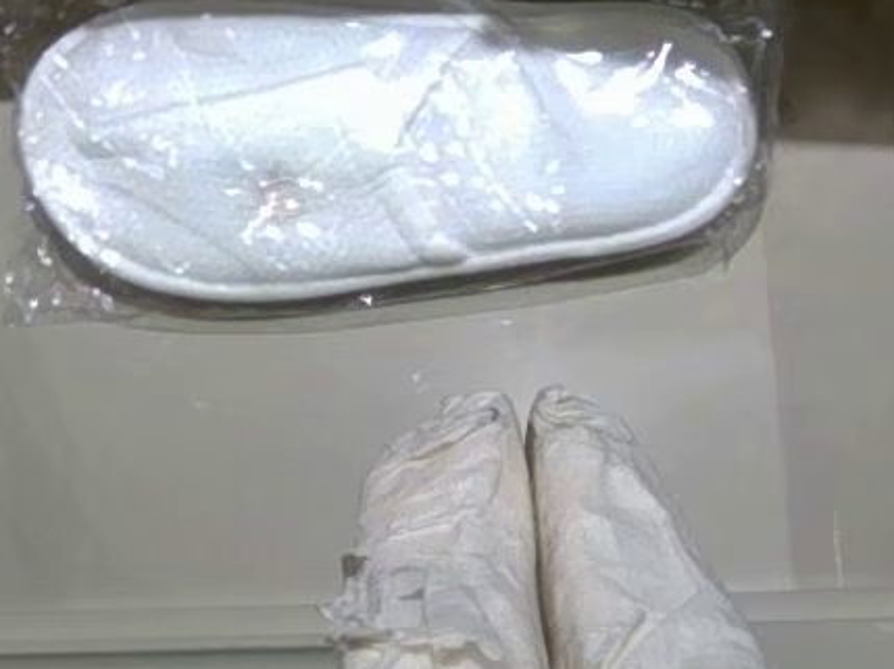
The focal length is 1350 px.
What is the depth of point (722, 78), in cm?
50.1
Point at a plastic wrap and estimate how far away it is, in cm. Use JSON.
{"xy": [330, 138], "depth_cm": 50.5}
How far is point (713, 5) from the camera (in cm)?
49.4
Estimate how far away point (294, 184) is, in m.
0.506
